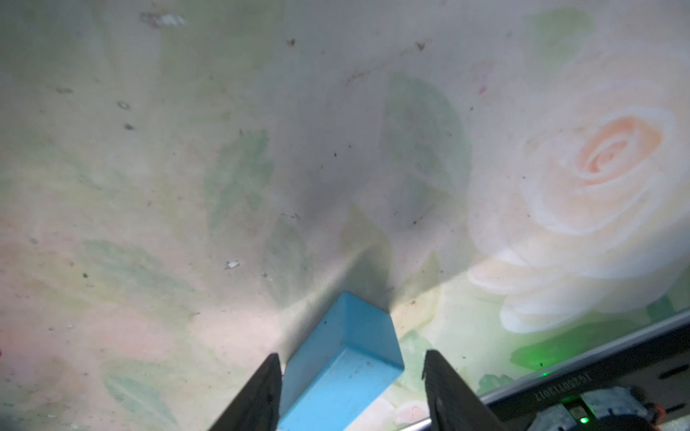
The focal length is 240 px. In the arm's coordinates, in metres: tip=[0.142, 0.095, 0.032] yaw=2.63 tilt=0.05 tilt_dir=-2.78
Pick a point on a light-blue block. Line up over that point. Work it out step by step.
Light-blue block: pixel (340, 372)
Spot straight below the gripper: (347, 358)
Error right in the picture ≈ -0.004 m
Error up in the picture ≈ 0.000 m
Picture right, in the arm's axes = (cos(yaw), sin(yaw)) = (cos(2.63), sin(2.63)) = (-0.872, 0.490)
Picture up, in the arm's axes = (-sin(yaw), cos(yaw)) = (-0.490, -0.872)
Move = error right * picture right + error up * picture up = -0.004 * (-0.872, 0.490) + 0.000 * (-0.490, -0.872) = (0.003, -0.002) m
Goal = tip + move = (0.142, 0.095) + (0.003, -0.002) = (0.145, 0.093) m
Distance to move = sqrt(0.003^2 + (-0.002)^2) = 0.004 m
Lined up before the move (within 0.02 m)? 0.004 < 0.02, so yes
